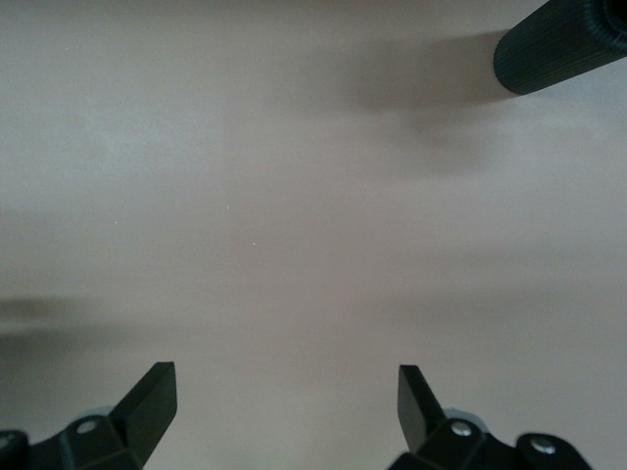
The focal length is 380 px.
Judging by eye, pixel [248, 48] is 0.544 m from the camera.
The distance between the lens and pixel [155, 346] is 0.612 m.
Between pixel [582, 286] and pixel [248, 48], the distance is 0.635 m.
